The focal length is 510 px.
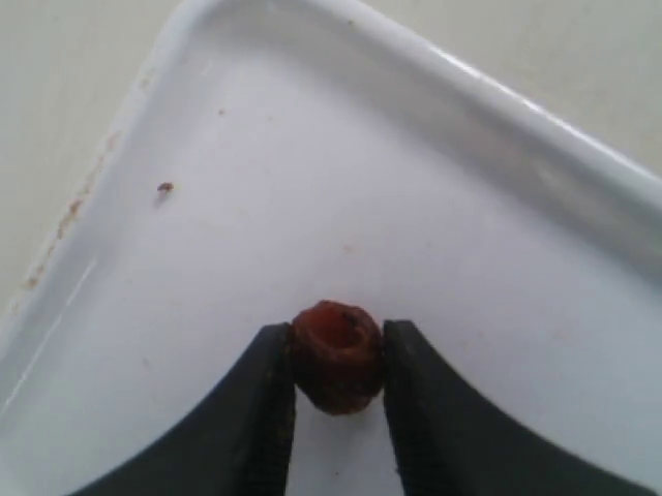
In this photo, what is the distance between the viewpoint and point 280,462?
99 millimetres

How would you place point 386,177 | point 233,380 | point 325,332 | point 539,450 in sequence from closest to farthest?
point 539,450 → point 233,380 → point 325,332 → point 386,177

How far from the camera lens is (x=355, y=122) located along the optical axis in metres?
0.138

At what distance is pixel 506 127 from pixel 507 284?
1.58 inches

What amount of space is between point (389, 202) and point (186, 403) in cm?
8.3

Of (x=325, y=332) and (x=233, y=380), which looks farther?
(x=325, y=332)

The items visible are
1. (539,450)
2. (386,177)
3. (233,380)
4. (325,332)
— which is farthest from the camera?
(386,177)

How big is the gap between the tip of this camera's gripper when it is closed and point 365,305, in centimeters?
2.3

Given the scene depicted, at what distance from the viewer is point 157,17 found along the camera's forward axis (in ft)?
0.488

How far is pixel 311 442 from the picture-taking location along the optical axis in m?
0.143

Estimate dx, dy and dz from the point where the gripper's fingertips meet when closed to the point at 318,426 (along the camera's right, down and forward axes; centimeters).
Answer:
(-0.5, 2.4, 2.3)

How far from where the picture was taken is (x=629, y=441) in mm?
129

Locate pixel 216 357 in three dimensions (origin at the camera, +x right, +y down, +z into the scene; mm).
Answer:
(-33, 38, 147)

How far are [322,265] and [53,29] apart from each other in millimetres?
108

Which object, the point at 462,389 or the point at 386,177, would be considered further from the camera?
the point at 386,177

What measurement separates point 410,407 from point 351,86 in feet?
0.279

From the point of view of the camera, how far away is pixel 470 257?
0.134 m

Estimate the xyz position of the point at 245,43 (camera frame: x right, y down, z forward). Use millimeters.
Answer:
(-23, -50, 142)

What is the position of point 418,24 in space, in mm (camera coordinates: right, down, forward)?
(23, -53, 135)

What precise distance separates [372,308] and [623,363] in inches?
2.50

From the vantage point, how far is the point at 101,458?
15.4 centimetres

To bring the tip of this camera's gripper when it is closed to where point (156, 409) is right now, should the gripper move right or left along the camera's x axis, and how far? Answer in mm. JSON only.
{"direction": "left", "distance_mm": 52}

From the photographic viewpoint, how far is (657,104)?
126 millimetres

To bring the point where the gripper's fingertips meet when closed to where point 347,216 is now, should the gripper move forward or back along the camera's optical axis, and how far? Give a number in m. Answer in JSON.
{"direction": "forward", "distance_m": 0.020}

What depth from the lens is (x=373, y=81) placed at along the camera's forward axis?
0.136 meters

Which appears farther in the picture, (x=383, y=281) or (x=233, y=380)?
(x=383, y=281)

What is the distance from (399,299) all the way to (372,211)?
2.5cm
